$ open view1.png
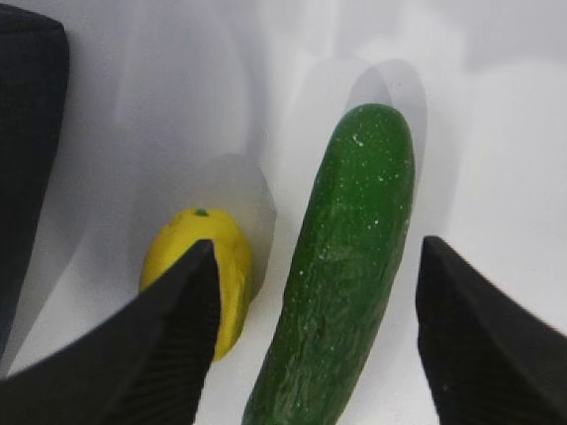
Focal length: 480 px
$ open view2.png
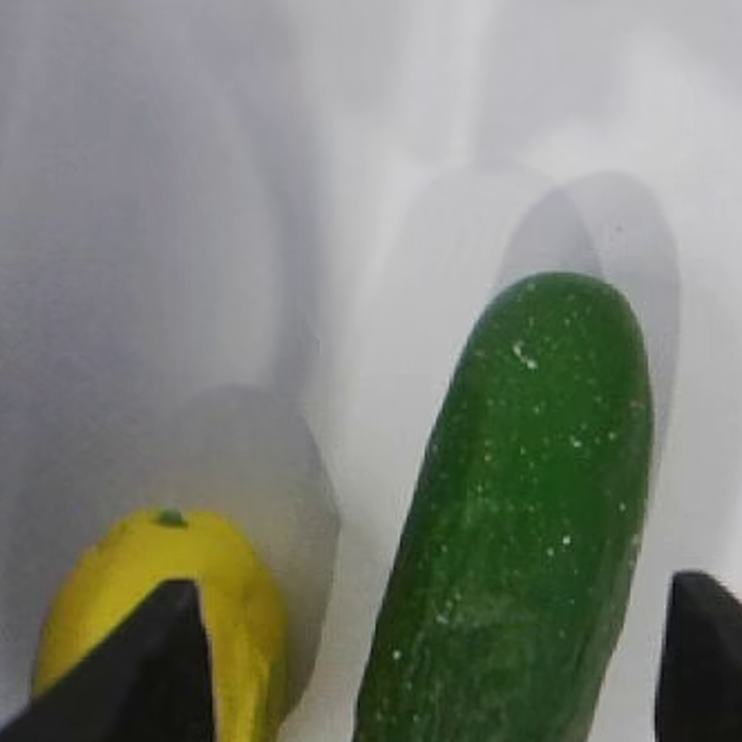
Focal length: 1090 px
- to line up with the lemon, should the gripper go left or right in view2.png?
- left
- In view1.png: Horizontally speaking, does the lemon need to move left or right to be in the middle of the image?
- right
